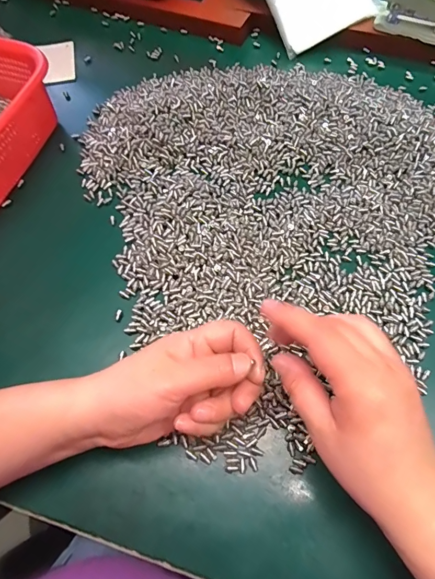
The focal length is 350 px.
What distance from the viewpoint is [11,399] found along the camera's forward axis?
9.81 inches

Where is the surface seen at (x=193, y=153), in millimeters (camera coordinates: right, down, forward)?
(-24, -157, 405)

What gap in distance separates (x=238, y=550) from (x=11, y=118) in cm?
41.7

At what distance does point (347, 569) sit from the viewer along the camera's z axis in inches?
9.17

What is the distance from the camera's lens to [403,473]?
0.171 metres

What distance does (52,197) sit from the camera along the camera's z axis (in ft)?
1.334

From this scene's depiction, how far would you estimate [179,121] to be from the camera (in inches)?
16.07

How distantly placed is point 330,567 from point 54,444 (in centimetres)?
19.7

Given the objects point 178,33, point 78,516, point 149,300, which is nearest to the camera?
point 78,516

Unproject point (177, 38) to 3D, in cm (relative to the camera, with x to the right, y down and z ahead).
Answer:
(-5.5, -37.3, 51.9)

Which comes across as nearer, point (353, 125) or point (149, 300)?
point (149, 300)

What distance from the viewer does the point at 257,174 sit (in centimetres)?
38.5

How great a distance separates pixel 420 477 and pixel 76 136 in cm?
47.0

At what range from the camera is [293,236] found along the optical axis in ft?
1.124

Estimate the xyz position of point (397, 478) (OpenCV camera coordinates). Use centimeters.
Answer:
(9.2, 9.5, 17.1)

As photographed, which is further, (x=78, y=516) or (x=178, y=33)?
(x=178, y=33)

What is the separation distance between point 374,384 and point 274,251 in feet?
0.608

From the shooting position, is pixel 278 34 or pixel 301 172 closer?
pixel 301 172

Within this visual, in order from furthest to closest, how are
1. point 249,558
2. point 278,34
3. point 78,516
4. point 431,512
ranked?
point 278,34 → point 78,516 → point 249,558 → point 431,512

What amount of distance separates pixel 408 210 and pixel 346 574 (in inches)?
12.23

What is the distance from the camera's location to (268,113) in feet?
1.381

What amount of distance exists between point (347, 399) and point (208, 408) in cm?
9.1

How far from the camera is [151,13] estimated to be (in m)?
0.522
